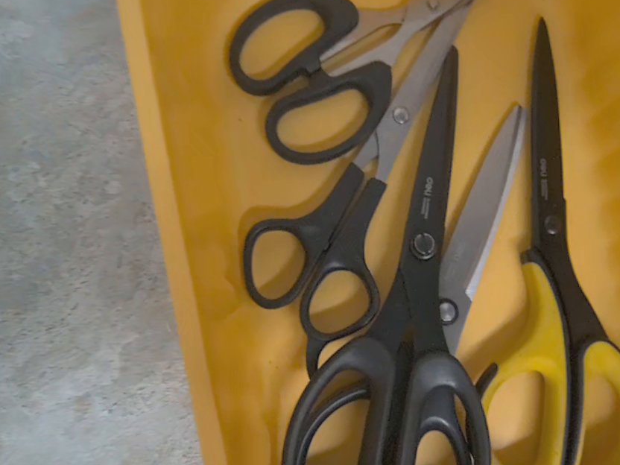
Operator: So how far away from us is the point at column 270, row 149 in this picture, in m?
Robot: 0.188
Operator: Estimate the distance between the camera and the point at column 264, row 109. [m]
Robot: 0.190
Operator: Give an estimate of the distance between the point at column 373, row 162 and the point at column 145, row 203. [m]
Robot: 0.084
Operator: Measure the straight-line distance from the point at column 264, row 109 to the point at column 328, row 83. [m]
Robot: 0.025
Operator: Depth of the point at column 373, row 162 from the viewer, in m?
Robot: 0.187
Operator: From where this photo was taken, how far away is the point at column 328, row 83, in m?
Robot: 0.188
Operator: What's the straight distance from the point at column 270, row 149 over to the point at column 504, row 90, in m?
Robot: 0.091
Operator: Give me the range from the camera to the point at column 592, row 215. [m]
Robot: 0.181
